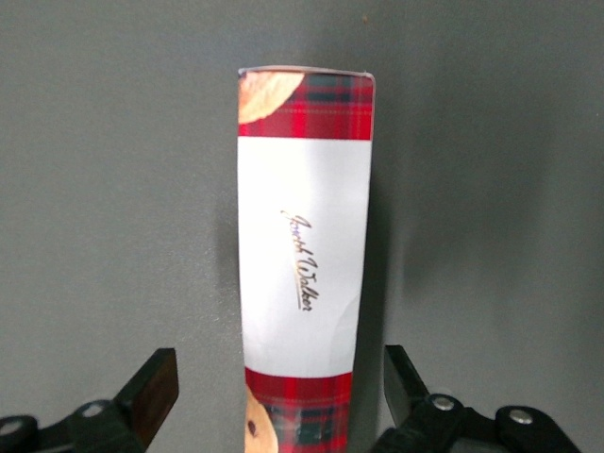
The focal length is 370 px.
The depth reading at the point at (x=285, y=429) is 11 centimeters.
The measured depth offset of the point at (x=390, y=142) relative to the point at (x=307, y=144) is 9 centimeters.
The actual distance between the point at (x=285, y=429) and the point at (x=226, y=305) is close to 10 centimeters.
